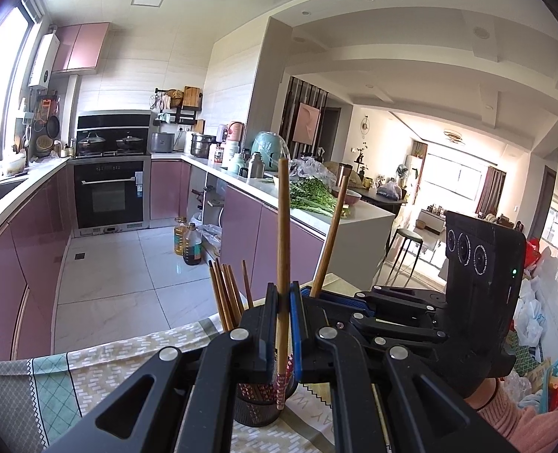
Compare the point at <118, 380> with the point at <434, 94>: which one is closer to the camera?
point at <118, 380>
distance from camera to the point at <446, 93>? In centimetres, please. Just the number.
221
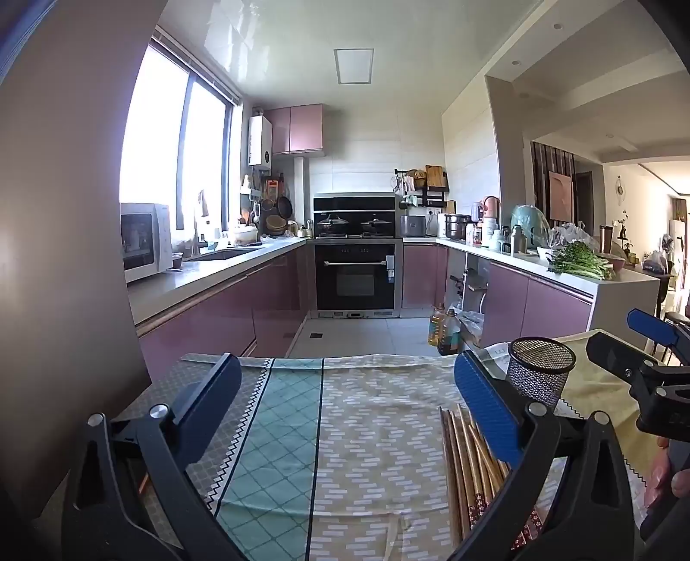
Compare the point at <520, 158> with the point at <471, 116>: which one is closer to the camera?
point at <520, 158>
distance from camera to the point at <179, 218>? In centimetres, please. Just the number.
151
